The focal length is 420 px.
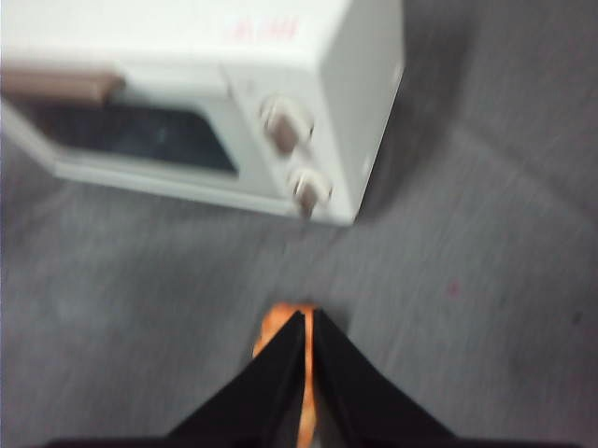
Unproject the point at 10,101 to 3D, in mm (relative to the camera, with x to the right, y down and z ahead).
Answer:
(-279, -115, 398)

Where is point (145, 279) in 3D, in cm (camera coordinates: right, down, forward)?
(-16.0, 5.7, 41.9)

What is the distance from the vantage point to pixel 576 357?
1.013 ft

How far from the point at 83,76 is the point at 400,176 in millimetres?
286

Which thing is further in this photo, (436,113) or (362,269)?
(436,113)

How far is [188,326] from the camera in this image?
38.4cm

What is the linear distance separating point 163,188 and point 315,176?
197mm

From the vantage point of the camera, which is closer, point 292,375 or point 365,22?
point 292,375

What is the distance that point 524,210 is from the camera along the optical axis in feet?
1.239

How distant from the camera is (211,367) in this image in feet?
1.179

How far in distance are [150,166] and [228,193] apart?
0.273ft

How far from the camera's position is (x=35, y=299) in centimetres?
43.2

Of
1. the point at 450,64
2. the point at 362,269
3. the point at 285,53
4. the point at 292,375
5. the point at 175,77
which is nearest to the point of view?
the point at 292,375

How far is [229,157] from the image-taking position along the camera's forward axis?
0.345 meters

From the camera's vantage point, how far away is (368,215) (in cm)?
40.8

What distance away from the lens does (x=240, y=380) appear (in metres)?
0.083

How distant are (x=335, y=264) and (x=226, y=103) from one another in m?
0.178
